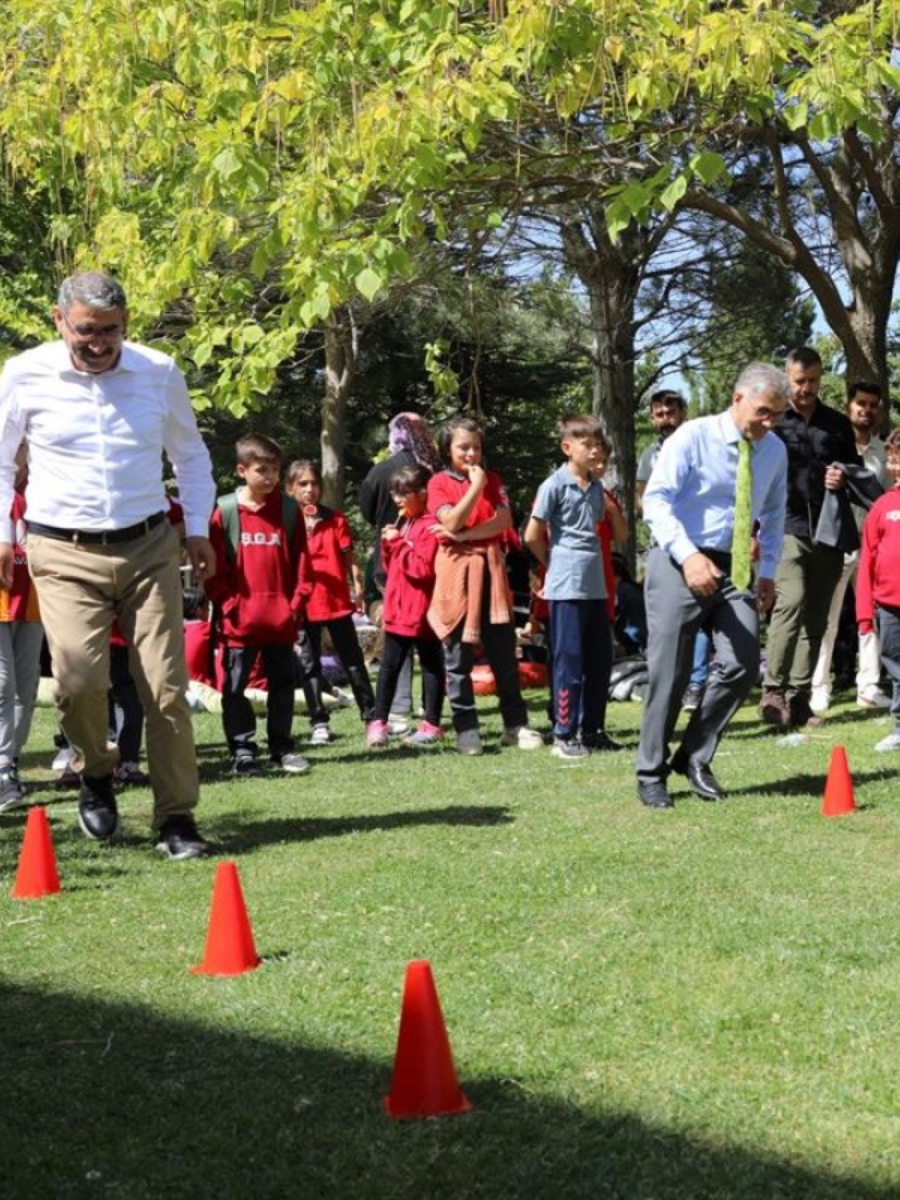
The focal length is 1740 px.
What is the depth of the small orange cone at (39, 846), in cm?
678.9
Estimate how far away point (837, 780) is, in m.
8.297
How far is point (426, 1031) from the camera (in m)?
4.227
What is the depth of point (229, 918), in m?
5.555
